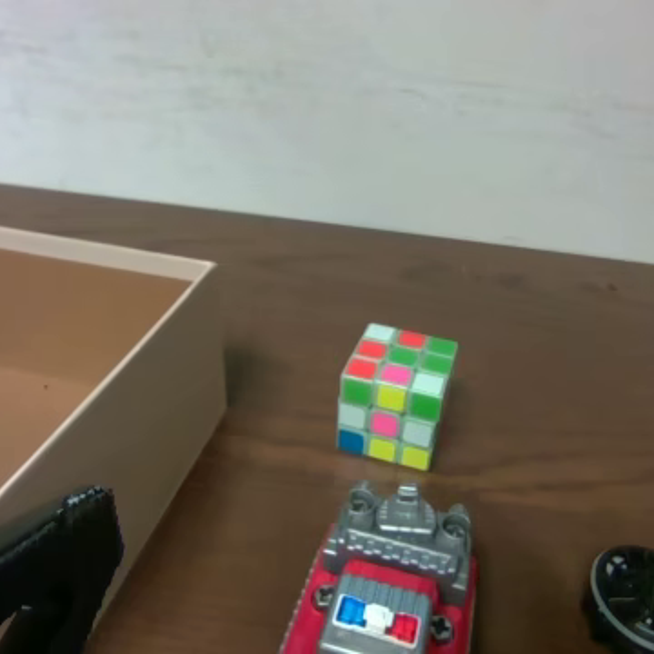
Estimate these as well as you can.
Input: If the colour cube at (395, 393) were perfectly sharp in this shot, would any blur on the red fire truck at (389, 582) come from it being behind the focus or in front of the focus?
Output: in front of the focus
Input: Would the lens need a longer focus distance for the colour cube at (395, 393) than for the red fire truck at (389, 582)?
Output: yes
